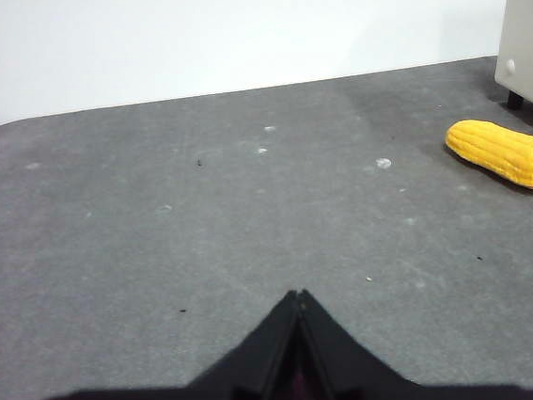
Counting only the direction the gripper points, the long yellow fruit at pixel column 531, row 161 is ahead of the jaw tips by 255 millimetres.
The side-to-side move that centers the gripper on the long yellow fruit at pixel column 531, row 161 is 198 millimetres right.
